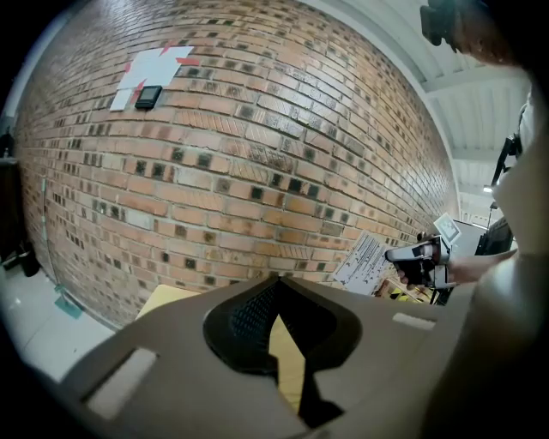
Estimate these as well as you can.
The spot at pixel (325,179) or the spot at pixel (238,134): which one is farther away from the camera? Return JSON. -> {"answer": "spot at pixel (325,179)"}
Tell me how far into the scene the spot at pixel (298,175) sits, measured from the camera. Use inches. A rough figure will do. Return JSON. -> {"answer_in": 17}
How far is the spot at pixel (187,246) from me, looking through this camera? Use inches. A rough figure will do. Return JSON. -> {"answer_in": 16}
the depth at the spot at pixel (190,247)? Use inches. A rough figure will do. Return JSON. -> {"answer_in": 16}
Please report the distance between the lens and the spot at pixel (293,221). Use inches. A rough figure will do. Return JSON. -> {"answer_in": 18}
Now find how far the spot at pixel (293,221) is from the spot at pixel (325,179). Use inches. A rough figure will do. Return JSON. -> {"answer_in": 8}
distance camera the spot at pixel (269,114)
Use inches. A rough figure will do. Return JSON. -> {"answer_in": 14}
